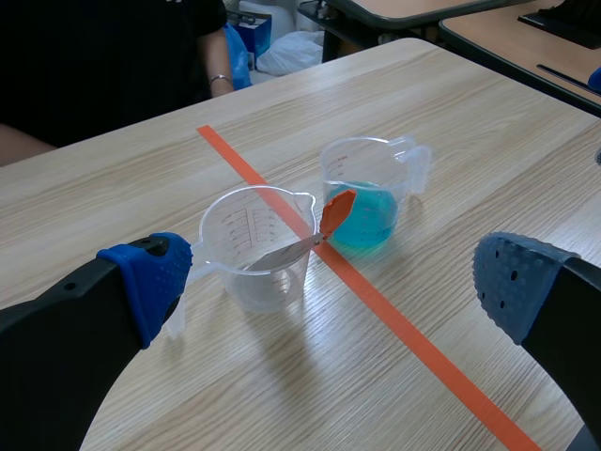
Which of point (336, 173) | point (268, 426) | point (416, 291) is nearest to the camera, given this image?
point (268, 426)

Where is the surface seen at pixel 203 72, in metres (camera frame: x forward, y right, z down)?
(0.783, -0.214, -0.342)

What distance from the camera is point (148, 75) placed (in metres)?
0.652

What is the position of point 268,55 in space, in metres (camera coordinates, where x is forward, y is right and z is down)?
(2.093, -0.203, -1.011)

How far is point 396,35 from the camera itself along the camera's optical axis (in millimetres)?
985

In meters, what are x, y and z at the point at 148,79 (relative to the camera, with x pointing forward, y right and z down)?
(0.655, -0.277, -0.275)

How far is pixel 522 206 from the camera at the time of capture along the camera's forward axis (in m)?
0.451

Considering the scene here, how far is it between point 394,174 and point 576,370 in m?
0.328

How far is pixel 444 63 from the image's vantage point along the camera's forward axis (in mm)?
710

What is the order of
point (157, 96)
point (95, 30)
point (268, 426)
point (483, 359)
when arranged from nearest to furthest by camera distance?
1. point (268, 426)
2. point (483, 359)
3. point (95, 30)
4. point (157, 96)

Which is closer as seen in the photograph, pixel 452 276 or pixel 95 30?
pixel 452 276

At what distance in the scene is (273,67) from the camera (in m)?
2.089

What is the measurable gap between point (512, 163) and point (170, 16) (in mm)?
621

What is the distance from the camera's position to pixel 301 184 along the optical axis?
0.466m

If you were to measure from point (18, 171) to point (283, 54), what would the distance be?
6.107ft

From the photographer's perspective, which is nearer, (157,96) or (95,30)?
(95,30)

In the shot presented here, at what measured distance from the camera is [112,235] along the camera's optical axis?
0.400 metres

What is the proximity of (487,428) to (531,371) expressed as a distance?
0.069 m

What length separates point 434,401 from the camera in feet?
0.969

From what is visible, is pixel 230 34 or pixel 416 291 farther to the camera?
pixel 230 34

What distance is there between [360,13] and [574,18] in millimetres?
483

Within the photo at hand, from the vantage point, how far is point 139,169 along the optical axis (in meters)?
0.475

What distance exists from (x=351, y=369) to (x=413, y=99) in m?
0.480
